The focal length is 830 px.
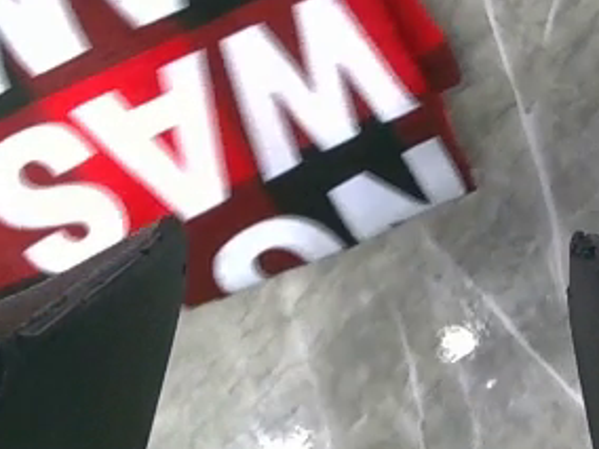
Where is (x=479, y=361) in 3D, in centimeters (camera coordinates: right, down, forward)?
(5.4, 4.1, 24.5)

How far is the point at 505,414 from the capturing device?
0.807 ft

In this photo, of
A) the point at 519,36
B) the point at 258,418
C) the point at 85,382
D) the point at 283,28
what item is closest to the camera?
the point at 85,382

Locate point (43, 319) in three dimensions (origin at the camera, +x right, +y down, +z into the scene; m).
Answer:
(-0.030, 0.011, 0.104)

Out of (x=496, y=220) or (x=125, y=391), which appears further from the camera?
(x=496, y=220)

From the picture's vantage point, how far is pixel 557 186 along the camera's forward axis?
0.234 meters

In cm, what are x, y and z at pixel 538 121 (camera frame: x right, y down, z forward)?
(7.0, -3.0, 23.3)

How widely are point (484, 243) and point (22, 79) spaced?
0.132m

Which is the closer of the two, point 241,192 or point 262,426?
point 241,192

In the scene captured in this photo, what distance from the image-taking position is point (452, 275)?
24.2 cm

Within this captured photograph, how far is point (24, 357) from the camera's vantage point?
9.6cm

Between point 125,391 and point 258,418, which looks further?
point 258,418

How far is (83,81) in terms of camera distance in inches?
8.06

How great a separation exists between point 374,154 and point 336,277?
0.049 meters

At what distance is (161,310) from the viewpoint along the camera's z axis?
0.143 meters

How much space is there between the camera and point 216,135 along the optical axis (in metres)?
0.208

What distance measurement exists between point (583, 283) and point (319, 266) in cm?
12.0

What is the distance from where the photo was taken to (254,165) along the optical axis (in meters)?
0.211

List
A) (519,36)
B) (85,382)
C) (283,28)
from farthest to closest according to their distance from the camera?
(519,36), (283,28), (85,382)

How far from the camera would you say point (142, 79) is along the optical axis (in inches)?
8.04

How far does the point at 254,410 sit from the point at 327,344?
3.0 cm

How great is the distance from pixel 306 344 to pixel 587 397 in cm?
12.7

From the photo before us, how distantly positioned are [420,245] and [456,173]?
0.110ft
